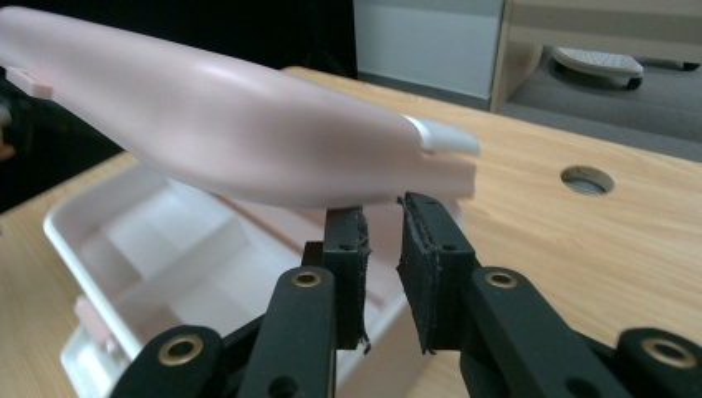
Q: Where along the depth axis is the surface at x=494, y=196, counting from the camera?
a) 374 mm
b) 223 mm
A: a
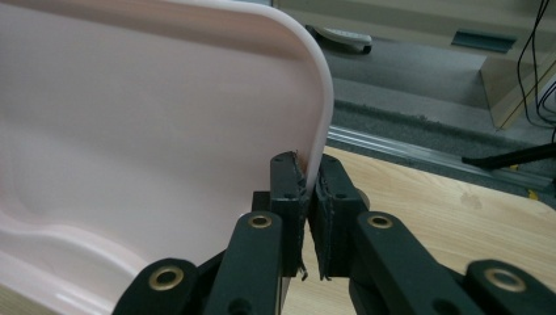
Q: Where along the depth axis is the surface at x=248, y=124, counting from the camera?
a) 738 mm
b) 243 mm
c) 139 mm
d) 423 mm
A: c
